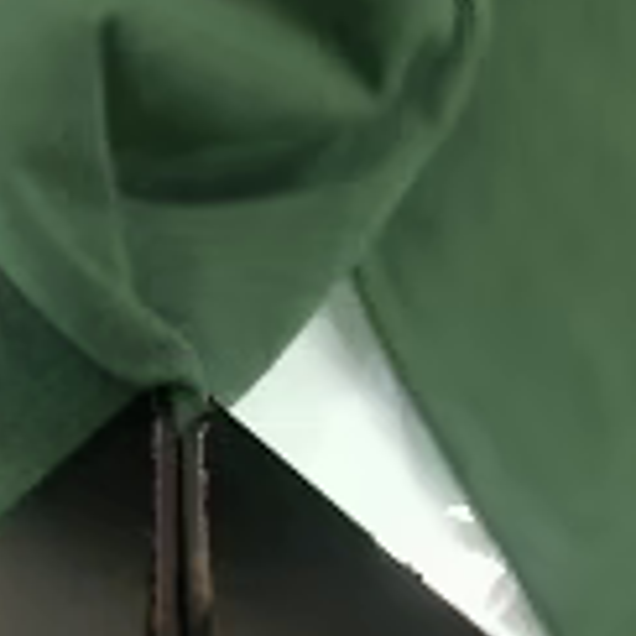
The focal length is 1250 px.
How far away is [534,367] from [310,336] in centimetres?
5.1

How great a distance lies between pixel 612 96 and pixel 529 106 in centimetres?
1.9

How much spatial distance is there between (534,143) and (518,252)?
24mm

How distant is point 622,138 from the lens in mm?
276

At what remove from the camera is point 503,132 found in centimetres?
26.8

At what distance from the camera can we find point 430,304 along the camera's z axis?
277 millimetres

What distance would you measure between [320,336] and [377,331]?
0.041 feet

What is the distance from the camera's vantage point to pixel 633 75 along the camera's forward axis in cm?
27.3

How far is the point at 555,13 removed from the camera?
10.40 inches

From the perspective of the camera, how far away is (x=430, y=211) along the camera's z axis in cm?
27.0

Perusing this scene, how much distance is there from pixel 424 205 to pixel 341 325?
0.108ft

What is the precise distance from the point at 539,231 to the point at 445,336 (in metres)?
0.030

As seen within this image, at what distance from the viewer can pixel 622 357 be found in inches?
11.43

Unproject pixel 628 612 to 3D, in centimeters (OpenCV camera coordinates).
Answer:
(7.3, 7.0, 31.0)

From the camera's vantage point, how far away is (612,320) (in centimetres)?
28.7

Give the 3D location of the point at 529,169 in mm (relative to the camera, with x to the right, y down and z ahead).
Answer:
(45, -32, 273)

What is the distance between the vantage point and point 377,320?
27.6cm

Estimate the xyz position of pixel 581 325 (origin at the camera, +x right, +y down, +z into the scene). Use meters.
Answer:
(0.058, 0.002, 0.286)
